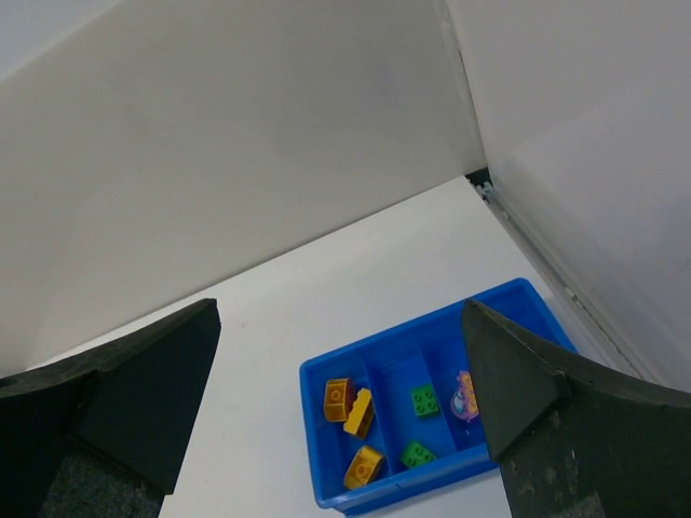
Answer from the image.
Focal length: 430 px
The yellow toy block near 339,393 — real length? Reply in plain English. 58 mm.
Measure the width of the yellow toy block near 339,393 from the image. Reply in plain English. My estimate is 41 mm.
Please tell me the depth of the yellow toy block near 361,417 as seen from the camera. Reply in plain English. Looks like 590 mm.
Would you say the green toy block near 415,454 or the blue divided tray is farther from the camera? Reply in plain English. Probably the blue divided tray.
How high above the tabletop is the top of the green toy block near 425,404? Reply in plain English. Its top is 18 mm up.
